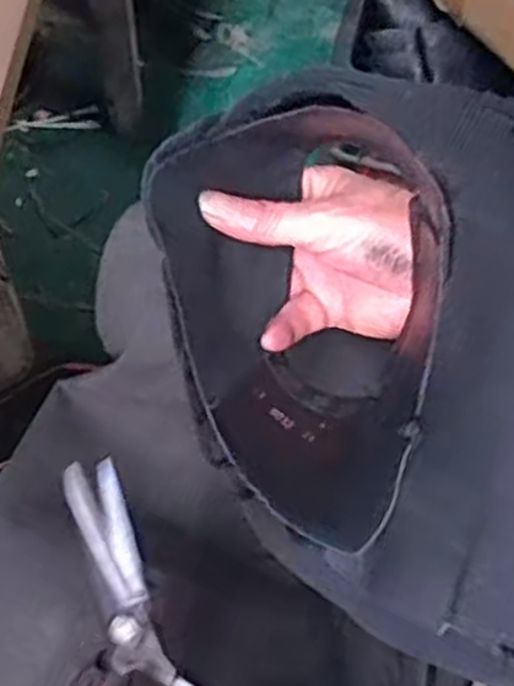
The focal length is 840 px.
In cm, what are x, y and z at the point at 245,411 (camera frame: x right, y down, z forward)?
(-0.6, 2.9, 37.2)

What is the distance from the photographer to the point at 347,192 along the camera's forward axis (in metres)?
0.37

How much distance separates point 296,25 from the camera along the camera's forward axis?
1129 millimetres

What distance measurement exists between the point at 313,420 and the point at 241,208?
3.94 inches

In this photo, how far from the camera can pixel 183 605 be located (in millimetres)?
499

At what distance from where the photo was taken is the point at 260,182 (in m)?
0.37

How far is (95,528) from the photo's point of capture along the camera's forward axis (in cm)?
31.2

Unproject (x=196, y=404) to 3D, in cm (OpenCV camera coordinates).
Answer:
(-2.6, 2.5, 35.1)

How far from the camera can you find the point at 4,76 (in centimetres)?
53.2

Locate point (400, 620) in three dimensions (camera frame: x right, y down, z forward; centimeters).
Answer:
(4.5, 8.9, 28.4)

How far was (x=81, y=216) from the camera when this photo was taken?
3.406 ft

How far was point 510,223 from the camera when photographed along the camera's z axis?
0.25 m

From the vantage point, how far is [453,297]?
0.939 ft
